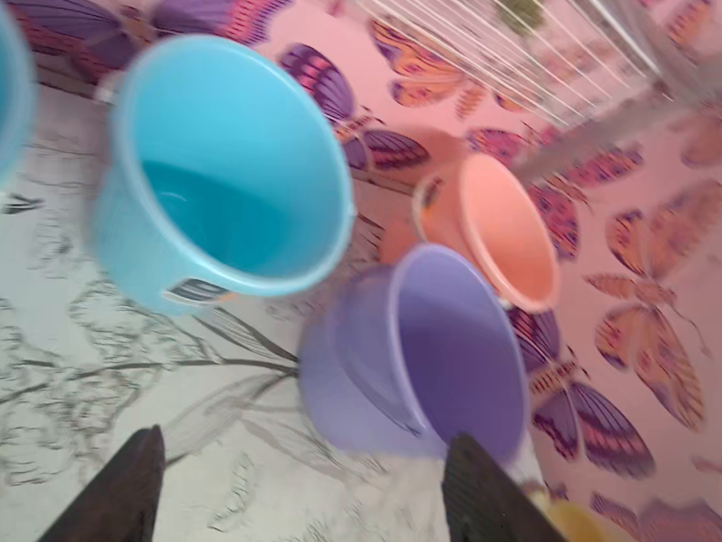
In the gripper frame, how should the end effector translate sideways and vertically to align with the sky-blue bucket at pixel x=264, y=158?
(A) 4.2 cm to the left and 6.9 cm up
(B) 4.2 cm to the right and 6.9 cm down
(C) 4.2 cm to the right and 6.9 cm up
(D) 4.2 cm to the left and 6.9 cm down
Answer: D
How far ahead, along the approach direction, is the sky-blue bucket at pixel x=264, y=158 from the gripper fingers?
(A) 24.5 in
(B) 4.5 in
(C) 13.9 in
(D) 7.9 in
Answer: C
